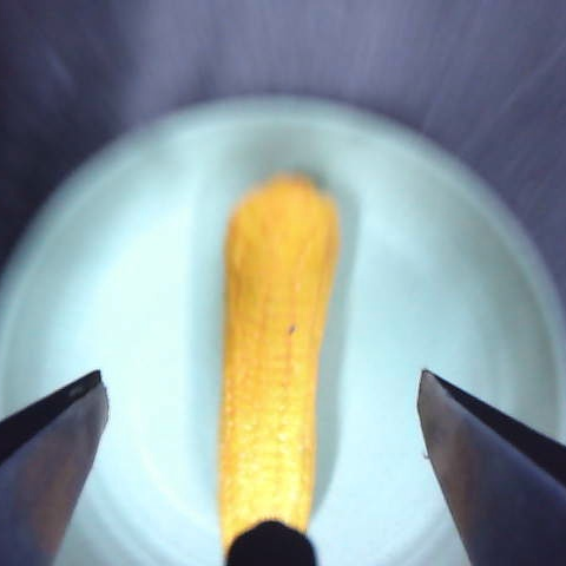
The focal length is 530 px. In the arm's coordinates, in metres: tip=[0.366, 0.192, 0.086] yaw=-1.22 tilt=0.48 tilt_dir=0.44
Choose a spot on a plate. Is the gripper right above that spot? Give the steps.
Plate: at (110, 288)
Where the gripper would land: (266, 374)
Gap right in the image ≈ -0.061 m
Gap up in the image ≈ 0.030 m
Image right, in the arm's axes = (cos(yaw), sin(yaw)) = (cos(-1.22), sin(-1.22)) = (0.344, -0.939)
Image up, in the arm's axes = (-sin(yaw), cos(yaw)) = (0.939, 0.344)
Move = gap right × image right + gap up × image up = -0.061 × (0.344, -0.939) + 0.030 × (0.939, 0.344) = (0.007, 0.068) m
Goal = tip + move = (0.366, 0.192) + (0.007, 0.068) = (0.373, 0.260) m
Length of the move = √(0.007² + 0.068²) = 0.068 m
Lined up (within 0.02 m)? 0.068 ≥ 0.02, so no
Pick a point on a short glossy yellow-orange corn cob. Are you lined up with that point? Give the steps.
Short glossy yellow-orange corn cob: at (283, 230)
Where the gripper would land: (266, 374)
Gap right in the image ≈ 0.005 m
Gap up in the image ≈ 0.046 m
Image right, in the arm's axes = (cos(yaw), sin(yaw)) = (cos(-1.22), sin(-1.22)) = (0.344, -0.939)
Image up, in the arm's axes = (-sin(yaw), cos(yaw)) = (0.939, 0.344)
Move = gap right × image right + gap up × image up = 0.005 × (0.344, -0.939) + 0.046 × (0.939, 0.344) = (0.045, 0.011) m
Goal = tip + move = (0.366, 0.192) + (0.045, 0.011) = (0.411, 0.203) m
Length of the move = √(0.045² + 0.011²) = 0.046 m
Lined up (within 0.02 m)? 0.046 ≥ 0.02, so no
